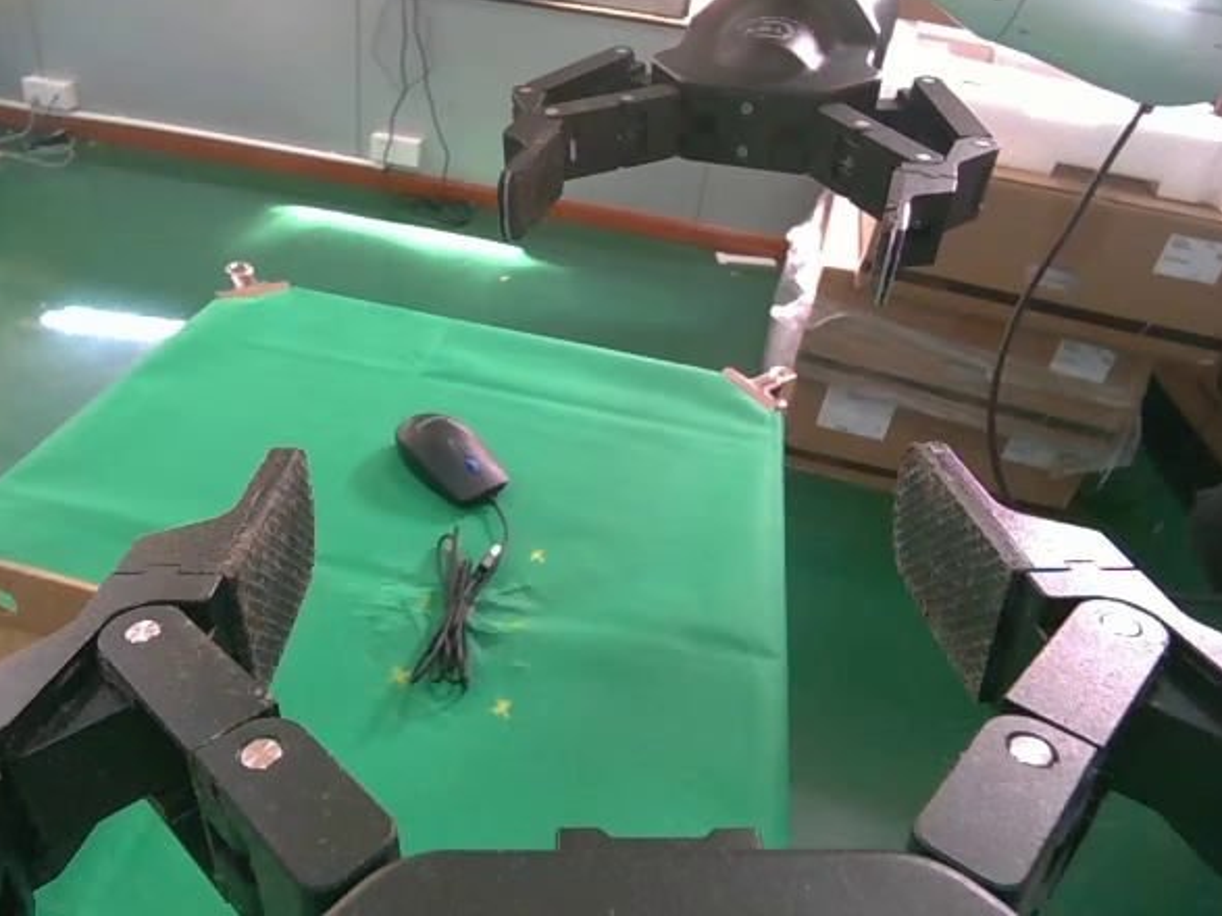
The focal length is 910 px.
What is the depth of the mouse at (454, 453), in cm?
77.8
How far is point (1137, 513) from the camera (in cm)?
218.1
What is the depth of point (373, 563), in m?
0.658
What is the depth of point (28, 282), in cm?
261.7
